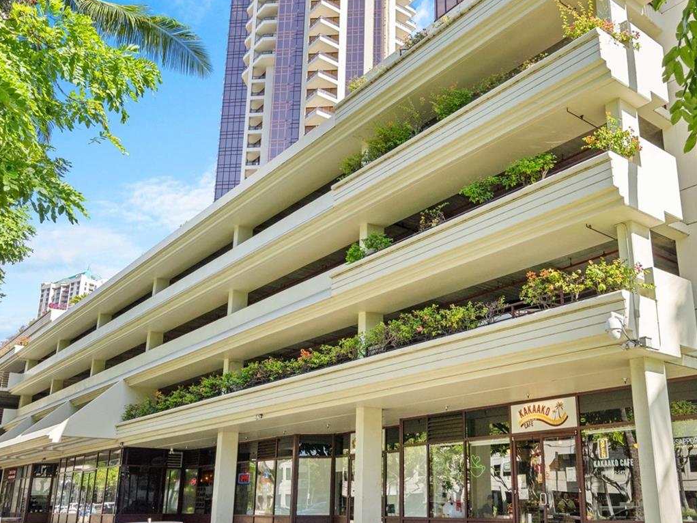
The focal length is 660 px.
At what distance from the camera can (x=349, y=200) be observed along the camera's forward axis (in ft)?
64.2

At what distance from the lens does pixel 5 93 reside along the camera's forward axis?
678cm

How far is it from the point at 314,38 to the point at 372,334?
63.5 metres

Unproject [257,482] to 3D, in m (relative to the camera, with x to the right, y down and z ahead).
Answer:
(-3.56, 8.70, 25.93)

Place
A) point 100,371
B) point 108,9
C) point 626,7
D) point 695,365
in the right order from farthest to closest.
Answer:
1. point 100,371
2. point 108,9
3. point 626,7
4. point 695,365

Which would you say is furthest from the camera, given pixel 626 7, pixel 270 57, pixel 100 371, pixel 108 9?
pixel 270 57

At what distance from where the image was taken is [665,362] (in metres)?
12.3

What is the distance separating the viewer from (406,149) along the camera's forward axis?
699 inches

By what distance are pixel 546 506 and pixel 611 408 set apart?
9.46 ft

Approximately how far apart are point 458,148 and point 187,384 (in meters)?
20.8

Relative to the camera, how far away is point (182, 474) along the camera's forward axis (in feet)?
101

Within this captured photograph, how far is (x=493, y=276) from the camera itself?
1629 centimetres

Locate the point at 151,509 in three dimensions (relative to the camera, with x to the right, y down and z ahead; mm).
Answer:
(-8762, 11163, 29998)

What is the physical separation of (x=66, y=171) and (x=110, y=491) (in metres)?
21.0

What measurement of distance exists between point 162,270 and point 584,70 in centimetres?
2431

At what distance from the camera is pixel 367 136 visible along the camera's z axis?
20768 mm

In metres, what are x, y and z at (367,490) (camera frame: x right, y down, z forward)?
(0.52, 6.16, 17.40)

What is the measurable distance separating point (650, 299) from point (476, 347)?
3.77m

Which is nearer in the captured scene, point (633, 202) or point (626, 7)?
point (633, 202)

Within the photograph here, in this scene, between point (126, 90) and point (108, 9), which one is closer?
point (126, 90)

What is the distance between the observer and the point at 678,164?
14.8 meters

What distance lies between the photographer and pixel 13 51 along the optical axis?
873 centimetres

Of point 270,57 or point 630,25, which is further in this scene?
point 270,57
